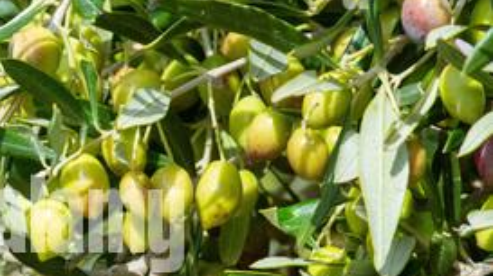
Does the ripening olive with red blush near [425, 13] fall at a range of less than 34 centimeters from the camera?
no
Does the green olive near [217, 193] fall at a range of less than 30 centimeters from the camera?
no
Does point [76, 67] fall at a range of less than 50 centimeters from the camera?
no
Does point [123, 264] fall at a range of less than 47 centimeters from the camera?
no
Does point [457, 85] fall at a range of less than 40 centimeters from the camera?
no
